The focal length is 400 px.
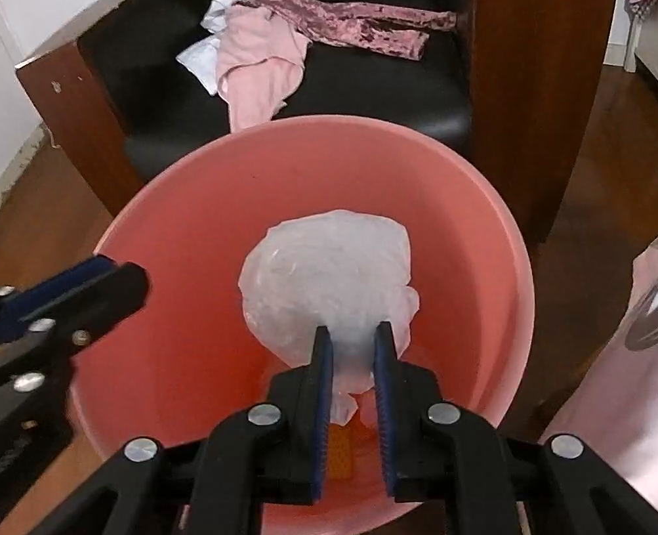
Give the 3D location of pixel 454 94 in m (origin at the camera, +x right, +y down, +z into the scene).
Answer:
(0.168, -0.230, 0.486)

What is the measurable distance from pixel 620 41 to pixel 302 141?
1370mm

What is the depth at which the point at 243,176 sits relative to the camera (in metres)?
0.252

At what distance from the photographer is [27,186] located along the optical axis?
4.168ft

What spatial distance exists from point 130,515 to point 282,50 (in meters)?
0.636

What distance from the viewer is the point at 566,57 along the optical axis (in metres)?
0.377

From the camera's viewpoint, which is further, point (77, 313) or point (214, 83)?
point (214, 83)

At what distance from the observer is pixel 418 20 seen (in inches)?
22.77

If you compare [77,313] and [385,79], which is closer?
[77,313]

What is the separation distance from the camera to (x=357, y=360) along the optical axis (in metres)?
0.126

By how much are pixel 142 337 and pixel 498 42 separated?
461mm

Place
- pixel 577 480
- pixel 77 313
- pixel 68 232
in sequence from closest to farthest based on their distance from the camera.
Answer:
pixel 577 480 < pixel 77 313 < pixel 68 232

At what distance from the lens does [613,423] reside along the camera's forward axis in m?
0.156

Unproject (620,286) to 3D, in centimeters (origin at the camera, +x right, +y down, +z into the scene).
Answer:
(56.5, 5.0, 64.0)

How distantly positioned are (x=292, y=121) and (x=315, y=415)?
195 mm

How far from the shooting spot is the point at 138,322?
22.4 cm

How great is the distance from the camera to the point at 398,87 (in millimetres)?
505
